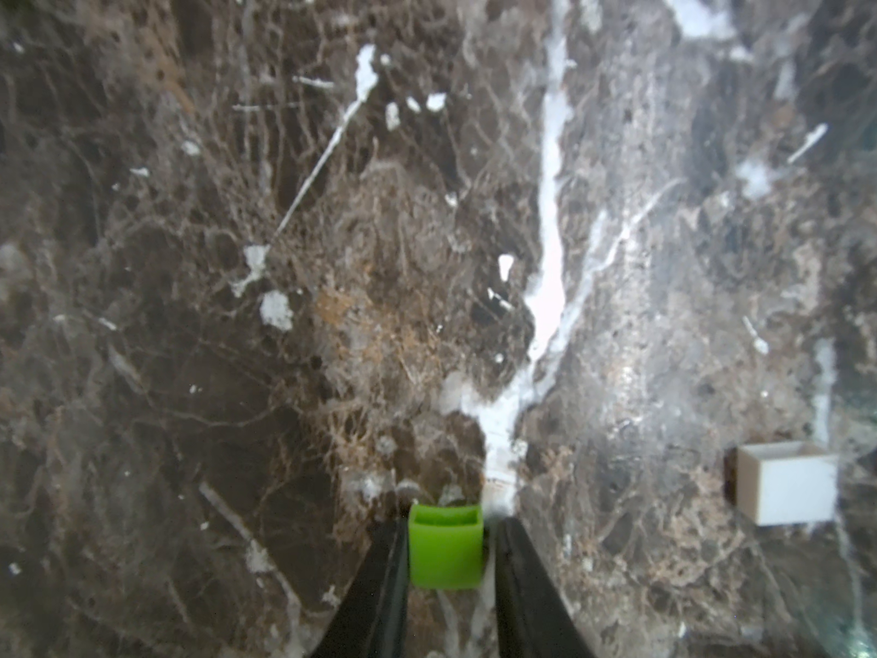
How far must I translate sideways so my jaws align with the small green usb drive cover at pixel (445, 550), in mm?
left by 1 millimetre

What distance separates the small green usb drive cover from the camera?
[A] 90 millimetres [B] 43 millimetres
[A] 90 millimetres

